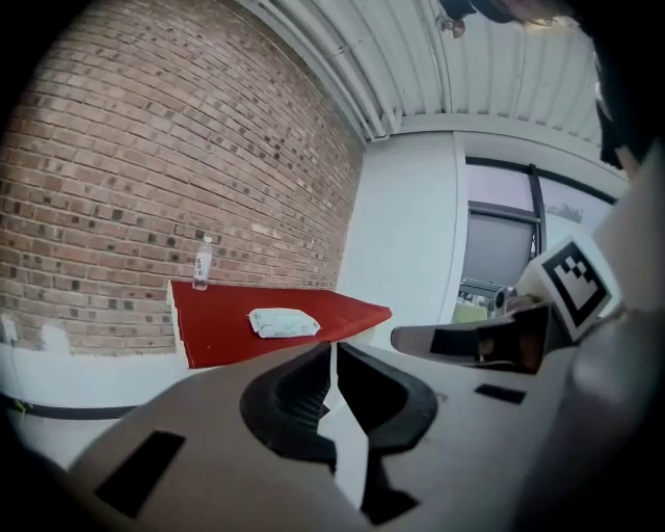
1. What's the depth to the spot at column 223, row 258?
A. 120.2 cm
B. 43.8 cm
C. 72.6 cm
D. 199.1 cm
C. 72.6 cm
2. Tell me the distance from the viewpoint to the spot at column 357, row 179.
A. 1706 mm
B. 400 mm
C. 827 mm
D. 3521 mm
A. 1706 mm
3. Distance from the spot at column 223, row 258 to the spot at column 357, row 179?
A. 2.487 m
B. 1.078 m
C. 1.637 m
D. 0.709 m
C. 1.637 m
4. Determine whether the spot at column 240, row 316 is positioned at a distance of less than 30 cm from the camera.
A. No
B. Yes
A. No
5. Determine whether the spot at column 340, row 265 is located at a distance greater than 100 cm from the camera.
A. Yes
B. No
A. Yes
